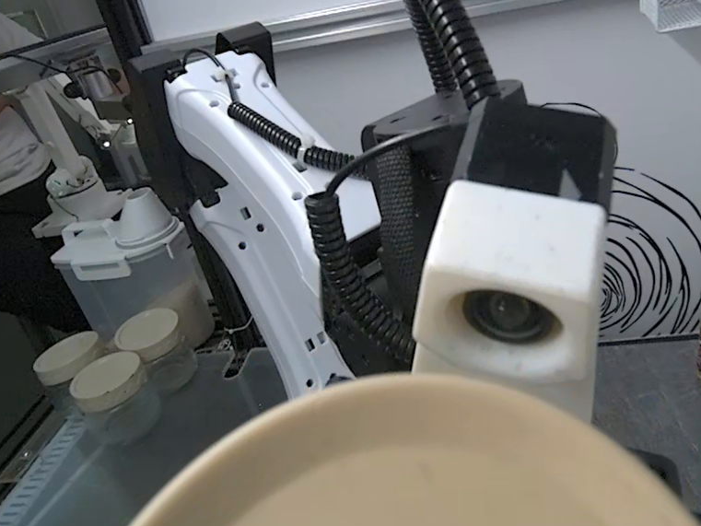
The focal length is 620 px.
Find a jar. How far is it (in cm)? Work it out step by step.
Location: (110, 391)
Edge pixels: (97, 360), (136, 438)
Size in pixels = sqrt((136 - 97)^2 + (438 - 360)^2) = 87 px
Physical size: about 9.9 cm
Depth = focal length * physical size / size in pixels = 620 * 9.9 / 87 = 70.6 cm
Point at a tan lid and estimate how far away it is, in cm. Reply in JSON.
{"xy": [74, 352], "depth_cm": 78.0}
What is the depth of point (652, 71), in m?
0.66
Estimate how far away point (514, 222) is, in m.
0.11
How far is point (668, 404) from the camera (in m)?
0.65
